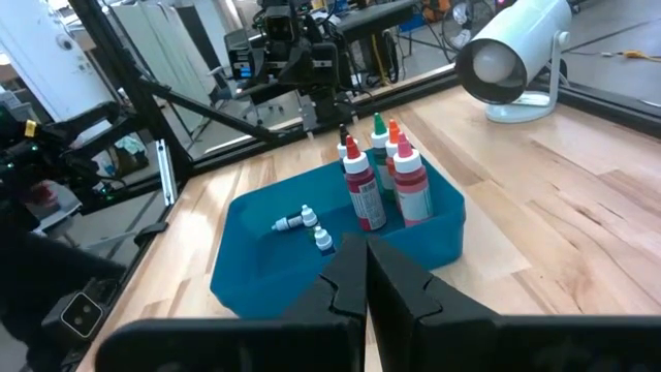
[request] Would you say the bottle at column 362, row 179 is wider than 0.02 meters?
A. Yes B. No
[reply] A
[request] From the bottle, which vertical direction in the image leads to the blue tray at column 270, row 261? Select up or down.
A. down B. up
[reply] A
